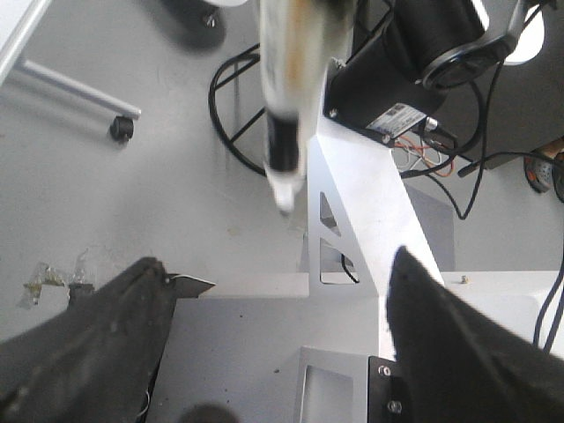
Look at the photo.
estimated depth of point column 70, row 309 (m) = 0.09
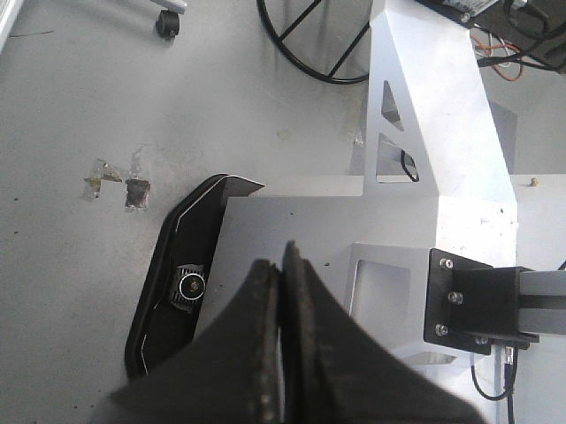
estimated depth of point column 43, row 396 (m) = 0.86
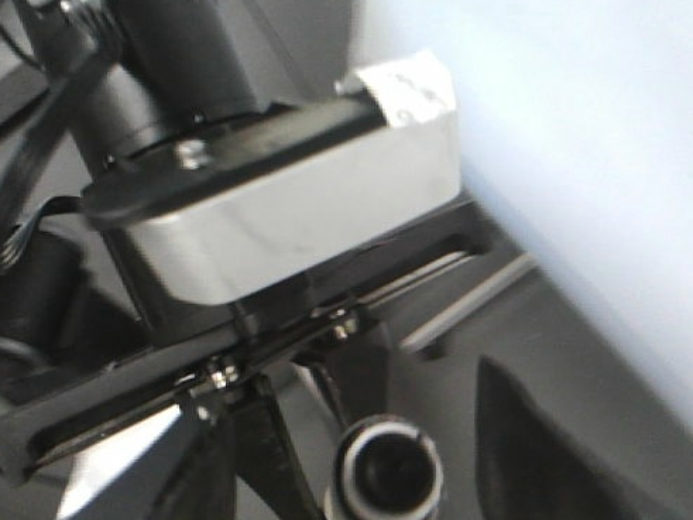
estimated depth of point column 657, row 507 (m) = 0.08
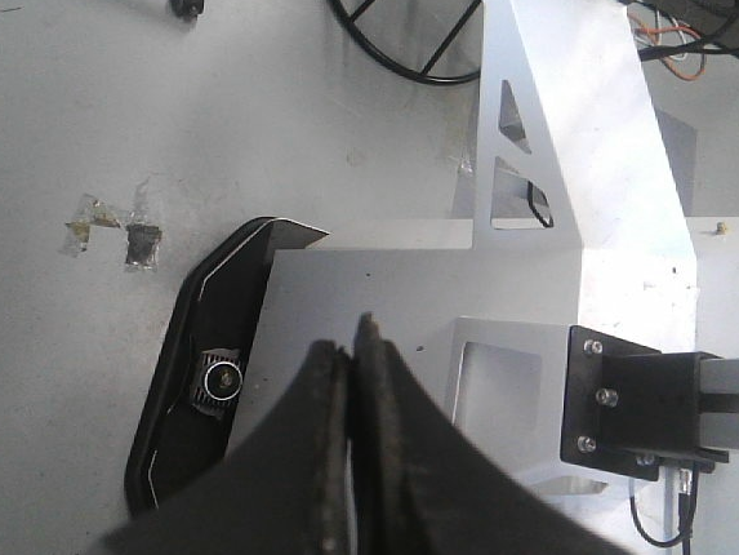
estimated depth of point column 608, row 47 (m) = 0.43
